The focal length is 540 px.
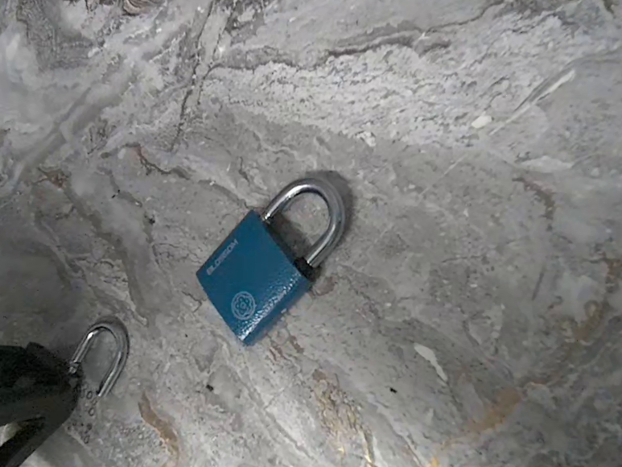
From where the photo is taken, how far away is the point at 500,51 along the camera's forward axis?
0.198 m

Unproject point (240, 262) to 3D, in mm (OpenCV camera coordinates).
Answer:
(-28, 11, 206)

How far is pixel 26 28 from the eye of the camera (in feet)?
1.056

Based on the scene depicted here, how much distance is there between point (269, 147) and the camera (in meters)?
0.230

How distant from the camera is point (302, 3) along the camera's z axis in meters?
0.239

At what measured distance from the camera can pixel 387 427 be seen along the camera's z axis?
0.183 meters

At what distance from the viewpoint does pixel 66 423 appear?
0.243m

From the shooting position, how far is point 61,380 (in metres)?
0.238

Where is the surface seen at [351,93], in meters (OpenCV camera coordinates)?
(0.015, -0.050, 0.219)

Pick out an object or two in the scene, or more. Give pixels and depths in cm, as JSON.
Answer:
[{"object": "blue padlock", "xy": [257, 286], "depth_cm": 20.1}]

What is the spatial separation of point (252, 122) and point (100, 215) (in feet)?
0.297

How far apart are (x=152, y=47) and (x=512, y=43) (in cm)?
16.8

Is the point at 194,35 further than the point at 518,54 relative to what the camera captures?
Yes

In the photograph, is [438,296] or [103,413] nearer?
[438,296]

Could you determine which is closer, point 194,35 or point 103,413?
point 103,413

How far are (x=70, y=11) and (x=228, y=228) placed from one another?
0.170m

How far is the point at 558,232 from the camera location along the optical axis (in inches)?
6.91

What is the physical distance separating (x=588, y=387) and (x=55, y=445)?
22.5 centimetres
